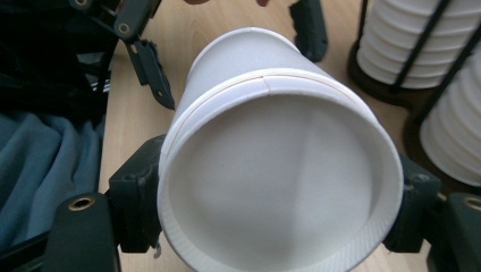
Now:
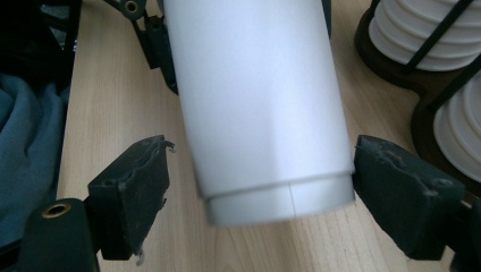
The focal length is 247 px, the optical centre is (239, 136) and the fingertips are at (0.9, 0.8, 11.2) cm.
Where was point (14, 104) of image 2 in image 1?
[62, 140]
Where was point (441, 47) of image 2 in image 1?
[419, 67]
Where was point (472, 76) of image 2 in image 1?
[443, 91]
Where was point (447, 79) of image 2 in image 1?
[430, 94]
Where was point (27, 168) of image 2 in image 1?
[73, 191]
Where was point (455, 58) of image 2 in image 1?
[433, 76]
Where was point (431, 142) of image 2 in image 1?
[420, 150]
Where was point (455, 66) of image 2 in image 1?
[433, 83]
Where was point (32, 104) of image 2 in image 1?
[75, 139]
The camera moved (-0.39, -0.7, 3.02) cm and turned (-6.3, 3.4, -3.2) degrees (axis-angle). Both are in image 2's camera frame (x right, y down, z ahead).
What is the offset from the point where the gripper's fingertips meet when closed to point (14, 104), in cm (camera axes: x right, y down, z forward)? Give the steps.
Same point in image 1: (62, 140)
Lens distortion: small
Without the rotation = (62, 140) rotated by (6.3, -3.4, 3.2) degrees = (38, 101)
Shift in x = 38 − 14 = 24 px
Pixels from centre = 38 − 239 = -201 px
Depth = (focal length × move right − pixels from centre × move ahead) ÷ shift = (247 × (-0.39) − (-201) × 3.02) ÷ 24 = (-96.33 − (-607.02)) ÷ 24 = 510.69 ÷ 24 = 21.3 cm
Right of the camera ≈ -19.6 cm
Down from the camera ≈ -2.8 cm
Offset = (right, down, depth) − fingertips = (-19.6, -2.8, 21.3) − (0.9, 0.8, 11.2) = (-20.5, -3.6, 10.1) cm
Between the fingers? no
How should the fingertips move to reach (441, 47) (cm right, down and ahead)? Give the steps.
Same point in image 1: (419, 67)
Lens distortion: small
Without the rotation = (419, 67) rotated by (6.3, -3.4, 3.2) degrees = (407, 50)
Shift in x = 407 − 441 = -34 px
Pixels from centre = 407 − 239 = 168 px
Depth = (focal length × move right − pixels from centre × move ahead) ÷ shift = (247 × (-0.39) − 168 × 3.02) ÷ (-34) = (-96.33 − 507.36) ÷ (-34) = -603.69 ÷ (-34) = 17.8 cm
Right of the camera ≈ 14.8 cm
Down from the camera ≈ -6.5 cm
Offset = (right, down, depth) − fingertips = (14.8, -6.5, 17.8) − (0.9, 0.8, 11.2) = (13.9, -7.3, 6.6) cm
Between the fingers? no
